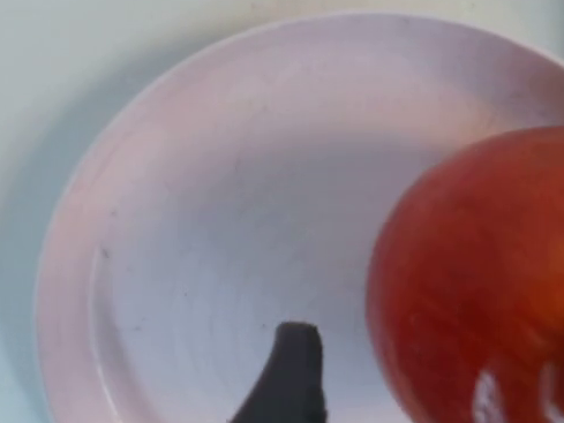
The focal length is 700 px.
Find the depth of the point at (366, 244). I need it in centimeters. roughly 20.5 centimeters
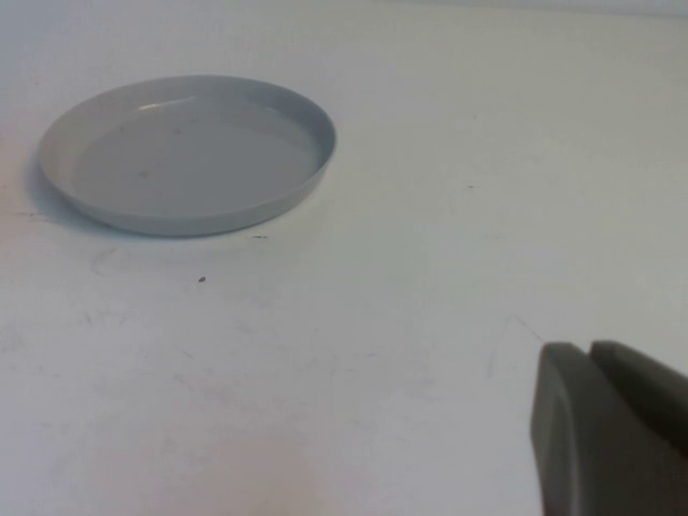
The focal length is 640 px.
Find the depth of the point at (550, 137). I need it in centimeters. roughly 43.0 centimeters
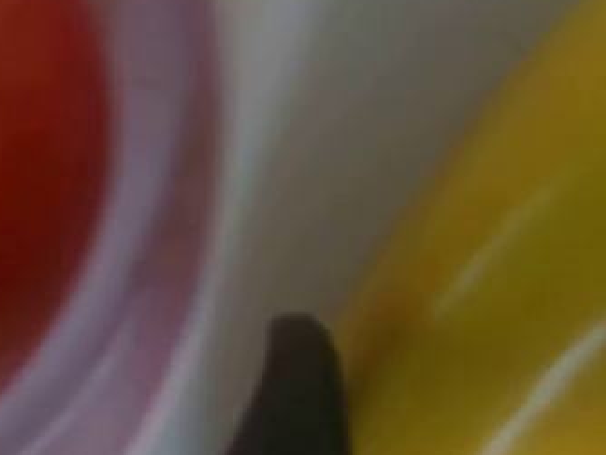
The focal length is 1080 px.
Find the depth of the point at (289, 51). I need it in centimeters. roughly 14.9 centimeters
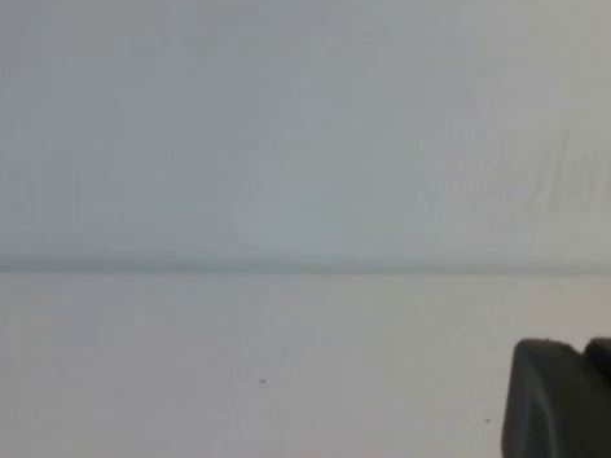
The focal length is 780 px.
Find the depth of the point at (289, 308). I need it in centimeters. roughly 68.4 centimeters
